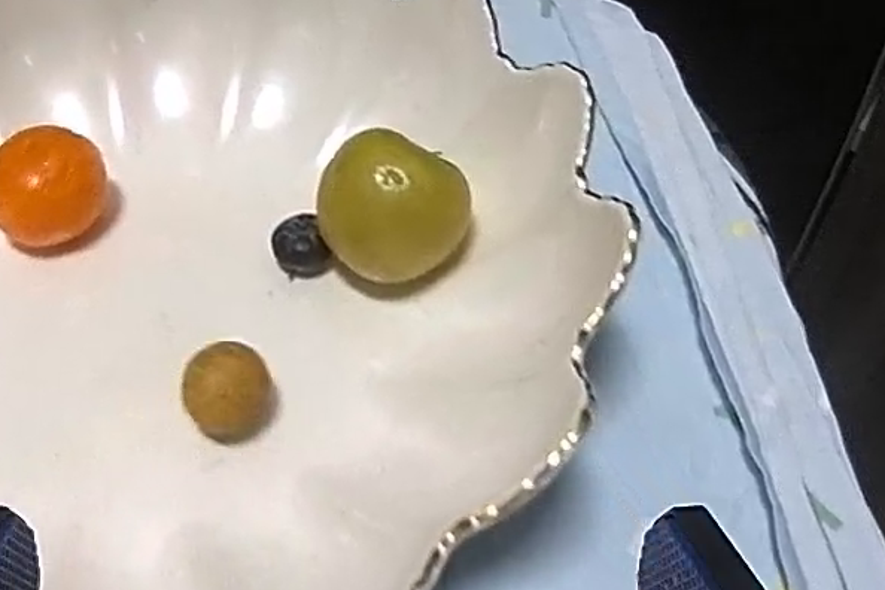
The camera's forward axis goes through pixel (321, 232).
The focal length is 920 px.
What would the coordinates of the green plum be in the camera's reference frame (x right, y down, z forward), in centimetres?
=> (1.8, -1.7, 27.3)
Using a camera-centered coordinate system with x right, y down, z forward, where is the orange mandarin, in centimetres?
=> (-9.7, -2.7, 30.2)
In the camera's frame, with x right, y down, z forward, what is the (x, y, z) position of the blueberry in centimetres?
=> (-1.1, -0.7, 30.0)
